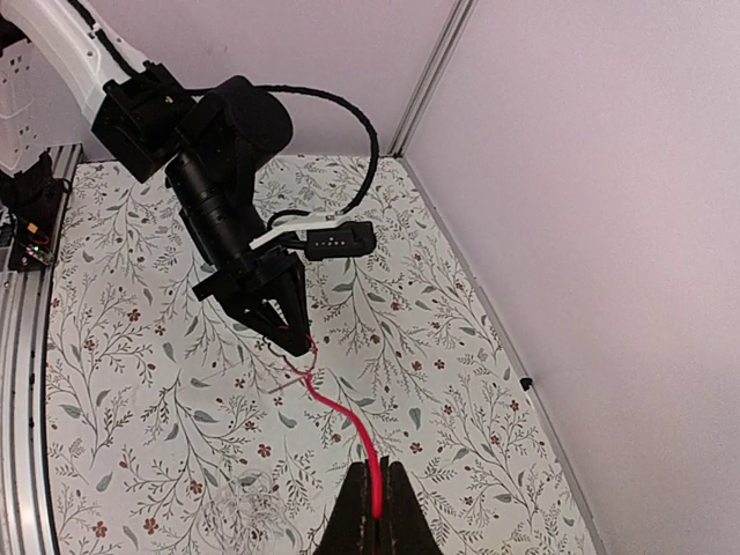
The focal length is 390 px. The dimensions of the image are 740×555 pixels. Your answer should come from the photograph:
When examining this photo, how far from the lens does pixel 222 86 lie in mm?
244

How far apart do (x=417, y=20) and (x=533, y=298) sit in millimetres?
586

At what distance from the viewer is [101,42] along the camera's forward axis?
0.235 metres

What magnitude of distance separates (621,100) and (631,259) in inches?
8.85

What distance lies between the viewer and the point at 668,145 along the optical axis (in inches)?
15.29

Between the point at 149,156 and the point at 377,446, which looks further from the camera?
the point at 377,446

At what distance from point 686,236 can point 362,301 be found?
1.574 ft

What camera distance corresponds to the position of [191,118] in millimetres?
260

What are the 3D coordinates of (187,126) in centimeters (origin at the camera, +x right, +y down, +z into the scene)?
(-14.1, -11.3, 26.5)

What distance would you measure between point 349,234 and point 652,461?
0.531 m

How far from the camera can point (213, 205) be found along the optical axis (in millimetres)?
300

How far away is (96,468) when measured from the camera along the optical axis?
342 mm

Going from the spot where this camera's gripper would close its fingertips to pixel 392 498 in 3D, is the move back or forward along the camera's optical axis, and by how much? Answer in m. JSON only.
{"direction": "back", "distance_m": 0.021}

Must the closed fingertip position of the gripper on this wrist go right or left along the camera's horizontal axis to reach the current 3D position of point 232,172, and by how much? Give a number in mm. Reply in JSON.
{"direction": "left", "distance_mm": 106}

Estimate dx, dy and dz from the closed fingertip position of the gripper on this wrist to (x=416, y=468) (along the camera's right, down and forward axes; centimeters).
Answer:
(5.8, 20.4, 38.3)

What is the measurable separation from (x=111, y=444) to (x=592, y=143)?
755 millimetres

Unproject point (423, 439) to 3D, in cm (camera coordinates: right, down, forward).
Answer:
(7.1, 22.6, 50.5)

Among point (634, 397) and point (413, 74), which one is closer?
point (634, 397)

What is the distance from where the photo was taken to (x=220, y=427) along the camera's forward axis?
431 mm

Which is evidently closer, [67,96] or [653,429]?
[653,429]

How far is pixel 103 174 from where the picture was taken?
601 millimetres

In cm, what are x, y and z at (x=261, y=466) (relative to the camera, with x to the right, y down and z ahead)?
(-13.0, 22.8, 41.9)

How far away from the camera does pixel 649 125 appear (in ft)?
1.339

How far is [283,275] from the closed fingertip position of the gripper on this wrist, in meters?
0.238

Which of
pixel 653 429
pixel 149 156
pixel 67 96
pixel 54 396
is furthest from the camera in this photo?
pixel 67 96

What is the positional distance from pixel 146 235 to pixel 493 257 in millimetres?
605

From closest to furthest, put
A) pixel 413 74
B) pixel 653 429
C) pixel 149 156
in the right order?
pixel 149 156
pixel 653 429
pixel 413 74
